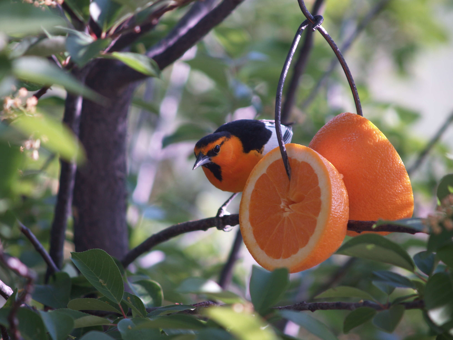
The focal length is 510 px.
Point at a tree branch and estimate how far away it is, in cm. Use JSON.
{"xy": [232, 222], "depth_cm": 30.5}
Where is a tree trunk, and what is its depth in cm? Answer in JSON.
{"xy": [103, 168], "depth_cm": 39.7}
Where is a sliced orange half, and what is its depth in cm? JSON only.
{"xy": [293, 210], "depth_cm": 27.7}
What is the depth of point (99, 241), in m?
0.392
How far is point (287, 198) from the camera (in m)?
0.279
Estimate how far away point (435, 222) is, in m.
0.226
